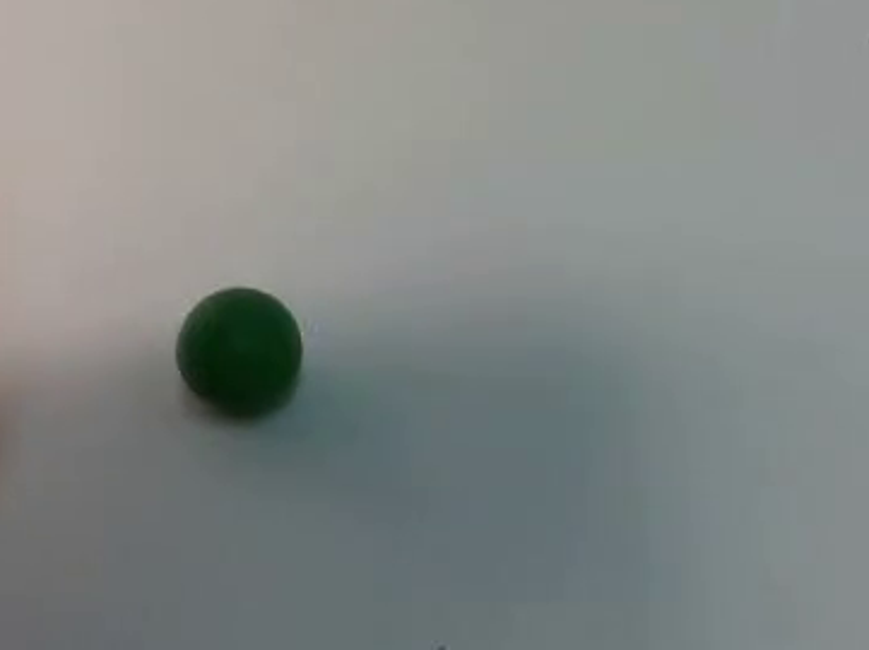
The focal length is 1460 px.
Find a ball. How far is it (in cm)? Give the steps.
Pixel: (241, 347)
Endpoints: (239, 287), (239, 420)
Size in pixels = 420 - 287 = 133 px
Physical size ~ 4.8 cm
Distance = focal length * physical size / size in pixels = 1460 * 4.8 / 133 = 52.7 cm
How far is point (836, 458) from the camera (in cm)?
50.7
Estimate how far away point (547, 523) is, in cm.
49.2
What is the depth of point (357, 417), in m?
0.527
